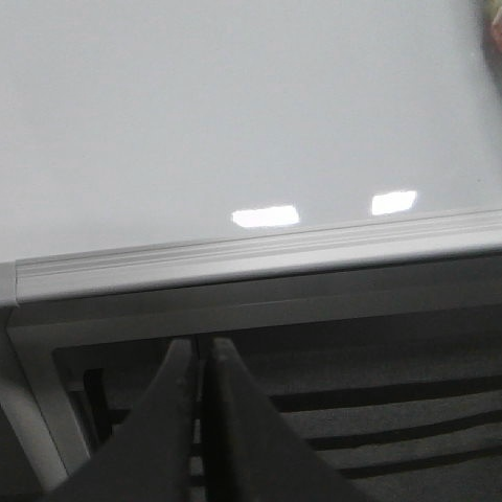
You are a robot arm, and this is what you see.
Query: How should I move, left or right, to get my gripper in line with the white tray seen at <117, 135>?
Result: left
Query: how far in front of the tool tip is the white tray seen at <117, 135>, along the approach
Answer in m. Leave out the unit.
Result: 0.14
